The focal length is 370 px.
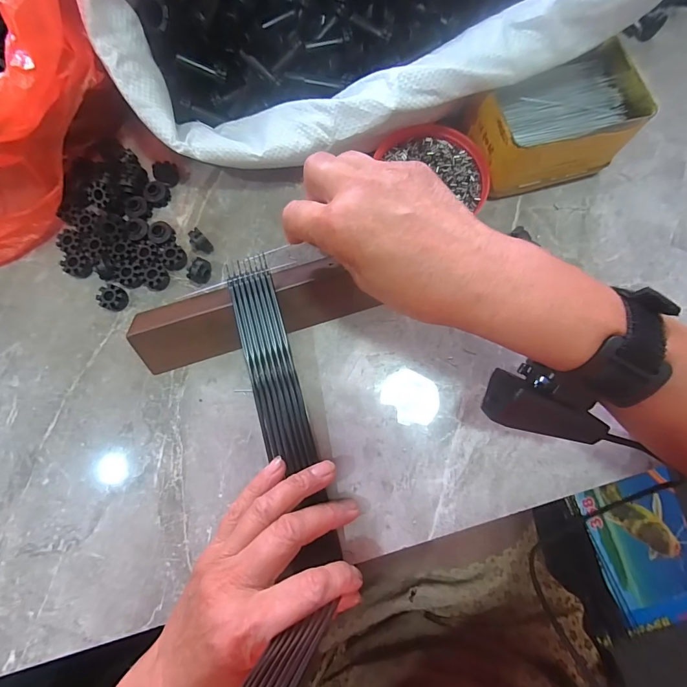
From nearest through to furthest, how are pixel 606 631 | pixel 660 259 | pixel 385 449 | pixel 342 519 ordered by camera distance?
1. pixel 342 519
2. pixel 385 449
3. pixel 660 259
4. pixel 606 631

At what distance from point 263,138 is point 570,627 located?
0.540 m

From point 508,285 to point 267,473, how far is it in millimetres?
185

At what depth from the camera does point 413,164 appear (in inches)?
8.01

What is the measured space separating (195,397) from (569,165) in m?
0.339

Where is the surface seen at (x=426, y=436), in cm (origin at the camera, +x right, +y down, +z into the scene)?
(6.1, 6.9, 27.3)

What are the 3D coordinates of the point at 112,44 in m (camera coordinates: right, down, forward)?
(-0.153, -0.198, 0.248)

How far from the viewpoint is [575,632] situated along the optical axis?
0.384 meters

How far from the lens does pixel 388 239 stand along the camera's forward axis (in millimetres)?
187

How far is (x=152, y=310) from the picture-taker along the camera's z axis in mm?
286

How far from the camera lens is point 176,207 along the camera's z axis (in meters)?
0.310

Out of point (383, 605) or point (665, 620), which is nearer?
point (383, 605)

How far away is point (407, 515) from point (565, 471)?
0.388ft

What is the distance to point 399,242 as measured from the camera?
0.187m

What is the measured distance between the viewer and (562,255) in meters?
0.301

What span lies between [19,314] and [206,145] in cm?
19.5

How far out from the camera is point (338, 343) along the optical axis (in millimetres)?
287

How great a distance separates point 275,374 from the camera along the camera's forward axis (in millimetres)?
263

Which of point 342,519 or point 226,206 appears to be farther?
point 226,206

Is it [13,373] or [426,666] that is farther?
[426,666]

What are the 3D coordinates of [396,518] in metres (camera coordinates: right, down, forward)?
(0.037, 0.123, 0.262)

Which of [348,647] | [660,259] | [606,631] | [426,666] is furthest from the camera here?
[606,631]

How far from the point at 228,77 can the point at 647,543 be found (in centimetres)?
136.6
